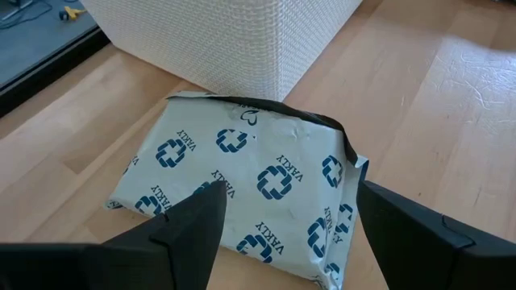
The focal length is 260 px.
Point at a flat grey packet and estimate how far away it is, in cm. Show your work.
Location: (241, 185)
Edge pixels: (224, 246), (278, 103)
Size in the image = √((278 − 224)² + (246 − 103)²) = 153 px
Real size ≈ 11.7 cm
Distance = focal length × real size ÷ size in the image = 260 × 11.7 ÷ 153 = 19.9 cm
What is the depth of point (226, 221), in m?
0.178
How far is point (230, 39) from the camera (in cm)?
21.1
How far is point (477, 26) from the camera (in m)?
0.329
